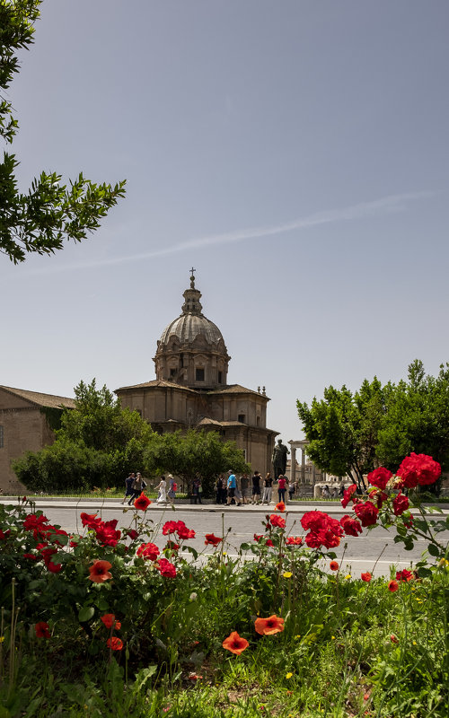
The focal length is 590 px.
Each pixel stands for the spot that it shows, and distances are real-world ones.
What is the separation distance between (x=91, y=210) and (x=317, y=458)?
2750cm

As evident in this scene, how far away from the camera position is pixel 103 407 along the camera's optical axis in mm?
45188

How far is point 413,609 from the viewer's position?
4.44m

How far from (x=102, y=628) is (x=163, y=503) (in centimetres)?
2375

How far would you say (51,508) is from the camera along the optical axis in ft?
84.5

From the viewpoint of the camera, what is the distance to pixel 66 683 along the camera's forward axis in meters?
3.62

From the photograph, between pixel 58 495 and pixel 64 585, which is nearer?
pixel 64 585

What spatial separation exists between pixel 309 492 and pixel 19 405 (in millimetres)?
27750

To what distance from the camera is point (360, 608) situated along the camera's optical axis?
4.87m

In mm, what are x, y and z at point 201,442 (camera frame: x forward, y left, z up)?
(33250, 1283, -4703)

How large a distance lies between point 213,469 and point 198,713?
98.3ft

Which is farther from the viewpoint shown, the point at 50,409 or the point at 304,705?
the point at 50,409

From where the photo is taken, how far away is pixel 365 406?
32938mm

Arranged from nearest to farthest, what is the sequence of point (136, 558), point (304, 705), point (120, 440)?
point (304, 705), point (136, 558), point (120, 440)

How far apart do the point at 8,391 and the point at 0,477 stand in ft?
25.0

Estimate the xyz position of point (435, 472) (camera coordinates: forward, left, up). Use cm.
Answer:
(391, -139, -75)

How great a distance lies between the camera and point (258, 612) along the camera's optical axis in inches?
178

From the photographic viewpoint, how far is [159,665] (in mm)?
4160

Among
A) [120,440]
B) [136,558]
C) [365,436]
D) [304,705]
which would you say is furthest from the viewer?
[120,440]

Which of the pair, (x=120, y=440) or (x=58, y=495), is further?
(x=120, y=440)

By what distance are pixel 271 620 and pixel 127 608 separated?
1.03 metres

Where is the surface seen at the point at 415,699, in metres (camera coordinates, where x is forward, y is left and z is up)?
(3.44, -1.10, -1.97)

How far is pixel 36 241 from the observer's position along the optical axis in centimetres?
605
